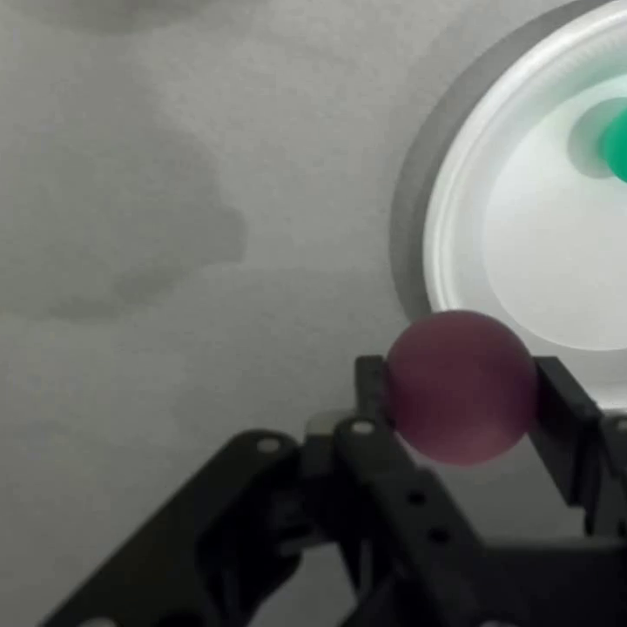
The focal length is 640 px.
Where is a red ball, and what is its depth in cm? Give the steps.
Position in the image: (462, 380)
Opposite edges: (459, 310), (466, 465)
Apparent size = sqrt((466 - 459)^2 + (465 - 310)^2) = 155 px
Actual size: about 3.7 cm
Depth = focal length * actual size / apparent size = 640 * 3.7 / 155 = 15.3 cm
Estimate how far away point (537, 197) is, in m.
0.323
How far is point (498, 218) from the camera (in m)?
0.326
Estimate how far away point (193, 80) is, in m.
0.299
